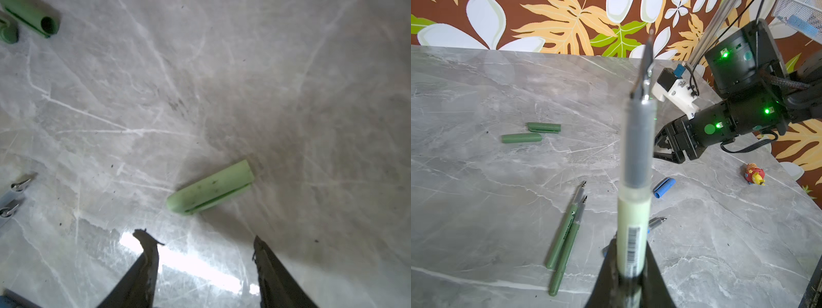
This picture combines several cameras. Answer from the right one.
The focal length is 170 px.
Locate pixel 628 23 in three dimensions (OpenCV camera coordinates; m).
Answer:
(0.037, -0.362, 0.506)

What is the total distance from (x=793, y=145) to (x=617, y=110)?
590 millimetres

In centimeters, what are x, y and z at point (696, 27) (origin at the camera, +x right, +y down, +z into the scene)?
(30.1, -44.4, 62.5)

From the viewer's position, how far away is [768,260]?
32.6 cm

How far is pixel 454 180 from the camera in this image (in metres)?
0.26

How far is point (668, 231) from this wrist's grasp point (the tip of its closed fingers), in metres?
0.24

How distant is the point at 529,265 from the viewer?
22.8cm

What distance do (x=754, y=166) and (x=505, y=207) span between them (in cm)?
54.4

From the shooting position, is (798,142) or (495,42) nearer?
(495,42)

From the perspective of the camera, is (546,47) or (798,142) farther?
(798,142)

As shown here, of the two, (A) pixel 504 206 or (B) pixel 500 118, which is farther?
(B) pixel 500 118

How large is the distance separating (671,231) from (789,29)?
0.66 metres

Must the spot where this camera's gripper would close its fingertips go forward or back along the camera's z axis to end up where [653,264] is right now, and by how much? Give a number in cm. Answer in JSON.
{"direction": "back", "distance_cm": 1.9}

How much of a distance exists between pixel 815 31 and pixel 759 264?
1.734 feet

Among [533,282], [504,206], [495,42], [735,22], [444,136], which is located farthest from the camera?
[735,22]

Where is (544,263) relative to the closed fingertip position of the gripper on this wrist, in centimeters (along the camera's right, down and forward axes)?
(-9.8, 8.3, 13.9)

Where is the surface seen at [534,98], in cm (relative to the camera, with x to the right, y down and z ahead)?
(-17.0, -11.0, 37.5)

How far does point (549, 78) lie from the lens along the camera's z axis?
1.378 ft

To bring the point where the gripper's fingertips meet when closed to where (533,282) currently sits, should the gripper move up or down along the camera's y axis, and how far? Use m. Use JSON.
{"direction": "down", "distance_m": 0.096}

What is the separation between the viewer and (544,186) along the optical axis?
0.932ft

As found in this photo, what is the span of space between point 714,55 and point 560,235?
0.994ft

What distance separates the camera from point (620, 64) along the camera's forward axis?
1.813 ft

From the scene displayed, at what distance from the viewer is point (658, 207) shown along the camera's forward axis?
321 millimetres

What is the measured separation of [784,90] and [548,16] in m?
0.48

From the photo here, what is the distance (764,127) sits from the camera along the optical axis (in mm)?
218

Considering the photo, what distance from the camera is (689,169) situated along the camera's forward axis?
0.40 metres

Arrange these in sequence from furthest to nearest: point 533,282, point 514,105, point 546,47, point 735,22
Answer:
1. point 735,22
2. point 546,47
3. point 514,105
4. point 533,282
